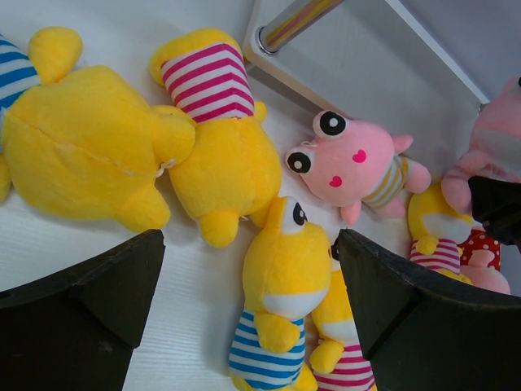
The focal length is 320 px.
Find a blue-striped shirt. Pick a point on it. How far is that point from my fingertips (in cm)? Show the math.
Where the fingertips would meet: pixel (250, 234), depth ~ 14.9 cm
Blue-striped shirt: pixel (264, 370), depth ~ 28.8 cm
Forward = object depth - fingertip depth = 28.8 - 14.9 = 13.9 cm
Right of the fingertips ~ 0.8 cm
Down from the fingertips ~ 13.8 cm
Straight-line distance = sqrt(forward**2 + right**2 + down**2) = sqrt(13.9**2 + 0.8**2 + 13.8**2) = 19.6 cm
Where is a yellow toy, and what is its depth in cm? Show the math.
Position in the image: (229, 179)
Opposite edges: (187, 34), (239, 219)
Span in pixels = sqrt((239 - 187)**2 + (219 - 34)**2) = 192 px
Physical span ~ 16.4 cm
Distance = focal length * physical span / span in pixels = 320 * 16.4 / 192 = 27.3 cm
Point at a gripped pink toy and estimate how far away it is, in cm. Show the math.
Position in the image: (352, 166)
Opposite edges: (328, 201), (388, 132)
Span in pixels = sqrt((388 - 328)**2 + (201 - 132)**2) = 91 px
Physical span ~ 10.6 cm
Distance = focal length * physical span / span in pixels = 320 * 10.6 / 91 = 37.3 cm
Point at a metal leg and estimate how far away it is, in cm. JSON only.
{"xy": [291, 16], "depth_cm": 27.1}
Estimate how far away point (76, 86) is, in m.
0.207
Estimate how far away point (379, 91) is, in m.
0.414
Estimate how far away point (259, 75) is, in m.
0.388
